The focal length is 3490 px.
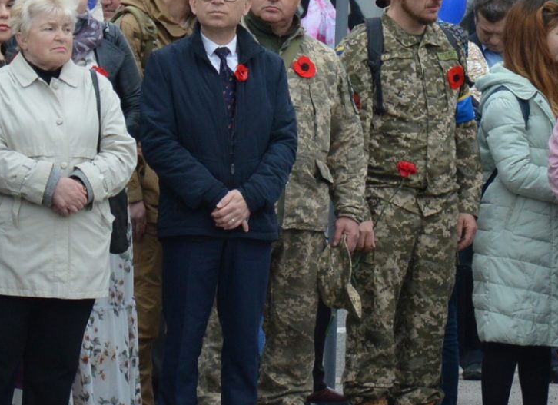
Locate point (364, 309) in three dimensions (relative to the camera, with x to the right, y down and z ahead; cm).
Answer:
(38, 47, 1548)

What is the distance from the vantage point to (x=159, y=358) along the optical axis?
16620 mm

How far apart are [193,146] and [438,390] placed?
2199 mm

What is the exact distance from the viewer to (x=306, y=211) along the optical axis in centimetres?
1494

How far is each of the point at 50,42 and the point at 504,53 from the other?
10.8 ft

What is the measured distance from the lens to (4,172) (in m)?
13.2

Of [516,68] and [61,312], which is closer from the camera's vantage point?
[61,312]

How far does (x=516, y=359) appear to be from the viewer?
1597cm

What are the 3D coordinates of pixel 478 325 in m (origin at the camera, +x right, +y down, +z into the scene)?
(0.90, 0.56, 15.86)

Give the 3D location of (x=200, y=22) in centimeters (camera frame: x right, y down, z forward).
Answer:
(-33, -75, 1449)

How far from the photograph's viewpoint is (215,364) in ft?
49.7

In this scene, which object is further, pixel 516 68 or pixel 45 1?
pixel 516 68

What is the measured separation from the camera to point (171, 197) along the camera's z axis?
14245mm

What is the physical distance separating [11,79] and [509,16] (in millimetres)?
3329

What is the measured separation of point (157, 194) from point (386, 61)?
1.21 meters

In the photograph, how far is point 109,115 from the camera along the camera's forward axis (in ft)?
45.5

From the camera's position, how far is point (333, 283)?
48.4ft

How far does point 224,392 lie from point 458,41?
252 cm

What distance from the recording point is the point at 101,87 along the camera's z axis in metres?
14.0

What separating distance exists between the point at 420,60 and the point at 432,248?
0.84 meters
